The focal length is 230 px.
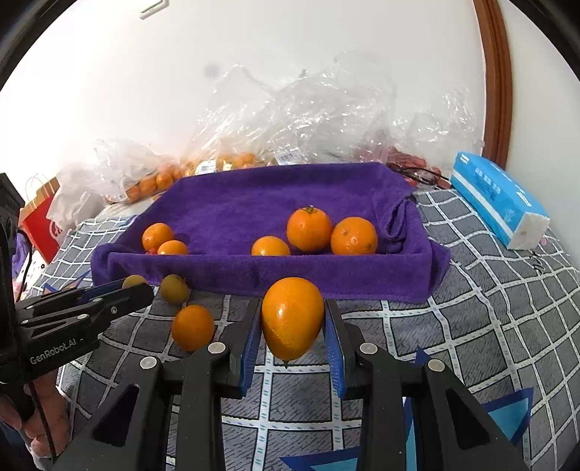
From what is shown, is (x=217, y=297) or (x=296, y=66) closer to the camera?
(x=217, y=297)

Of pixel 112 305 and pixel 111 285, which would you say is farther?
pixel 111 285

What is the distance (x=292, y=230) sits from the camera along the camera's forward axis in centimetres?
20.7

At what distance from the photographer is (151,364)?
6.0 centimetres

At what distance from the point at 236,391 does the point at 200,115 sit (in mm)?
455

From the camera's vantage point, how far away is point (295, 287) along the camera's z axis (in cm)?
10.6

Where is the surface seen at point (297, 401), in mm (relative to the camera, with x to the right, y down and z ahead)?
(4, 98, 110)

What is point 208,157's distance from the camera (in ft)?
1.360

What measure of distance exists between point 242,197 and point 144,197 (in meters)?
0.258

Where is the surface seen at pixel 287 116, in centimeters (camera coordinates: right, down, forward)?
(-0.4, -20.5, 35.6)

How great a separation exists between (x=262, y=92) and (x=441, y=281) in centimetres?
40.5

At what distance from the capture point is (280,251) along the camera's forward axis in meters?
0.183

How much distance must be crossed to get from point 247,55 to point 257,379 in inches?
20.77

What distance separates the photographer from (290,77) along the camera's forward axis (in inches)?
15.25

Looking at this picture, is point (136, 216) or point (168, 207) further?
point (136, 216)

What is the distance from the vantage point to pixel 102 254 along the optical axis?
0.630ft

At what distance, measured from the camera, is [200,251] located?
237mm

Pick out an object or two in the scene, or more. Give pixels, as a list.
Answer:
- blue tissue pack [500, 203]
- tray [288, 271]
- red paper bag [40, 224]
